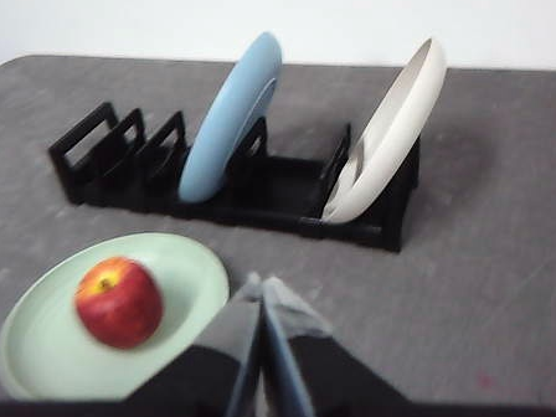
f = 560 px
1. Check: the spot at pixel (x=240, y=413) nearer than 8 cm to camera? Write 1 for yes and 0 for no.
0
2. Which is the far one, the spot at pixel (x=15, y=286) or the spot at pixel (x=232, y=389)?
Seen from the camera, of the spot at pixel (x=15, y=286) and the spot at pixel (x=232, y=389) the further one is the spot at pixel (x=15, y=286).
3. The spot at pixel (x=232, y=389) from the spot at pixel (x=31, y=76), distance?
A straight line from the spot at pixel (x=232, y=389) to the spot at pixel (x=31, y=76) would be 107.0 cm long.
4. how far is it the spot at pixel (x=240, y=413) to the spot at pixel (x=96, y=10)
The vector from the spot at pixel (x=240, y=413) to the spot at pixel (x=96, y=10) has a length of 102.2 cm.
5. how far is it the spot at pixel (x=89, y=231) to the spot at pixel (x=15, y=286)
The segment joining the spot at pixel (x=89, y=231) and the spot at pixel (x=15, y=286) has a length of 9.6 cm.
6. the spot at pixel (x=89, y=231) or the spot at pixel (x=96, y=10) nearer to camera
Of the spot at pixel (x=89, y=231) and the spot at pixel (x=96, y=10), the one in front from the camera's view is the spot at pixel (x=89, y=231).
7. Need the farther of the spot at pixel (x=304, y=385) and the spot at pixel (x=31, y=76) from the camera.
Of the two, the spot at pixel (x=304, y=385) and the spot at pixel (x=31, y=76), the farther is the spot at pixel (x=31, y=76).
